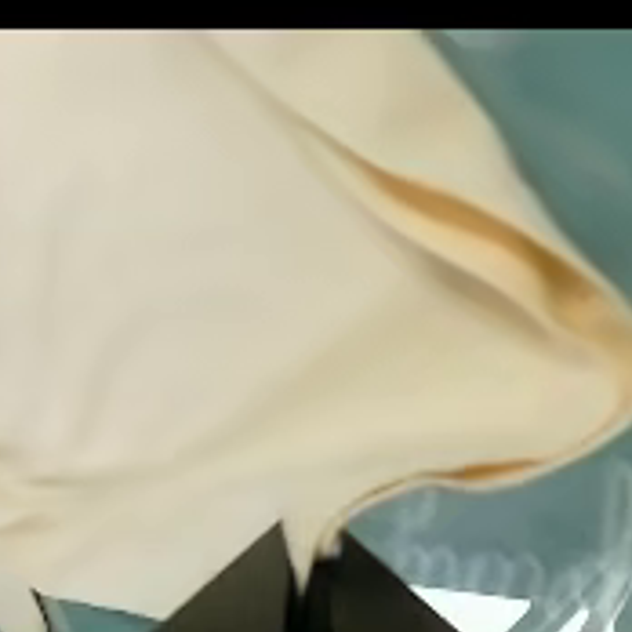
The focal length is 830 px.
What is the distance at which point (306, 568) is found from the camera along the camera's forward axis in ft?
0.596

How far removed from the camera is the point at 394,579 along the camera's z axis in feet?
0.500

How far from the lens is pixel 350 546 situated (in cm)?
17.0

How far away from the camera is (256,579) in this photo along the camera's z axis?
0.494ft

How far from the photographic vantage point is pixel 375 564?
0.524ft

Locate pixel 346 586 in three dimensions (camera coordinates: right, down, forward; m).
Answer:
(0.006, 0.049, 0.148)

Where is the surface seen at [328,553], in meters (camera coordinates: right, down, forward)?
(0.003, 0.049, 0.170)

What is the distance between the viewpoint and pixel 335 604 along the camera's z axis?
15.0cm

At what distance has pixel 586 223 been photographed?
0.604 feet

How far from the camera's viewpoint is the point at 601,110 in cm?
17.3

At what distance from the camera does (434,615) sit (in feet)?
0.447

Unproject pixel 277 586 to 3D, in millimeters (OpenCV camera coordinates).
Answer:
(-7, 49, 149)
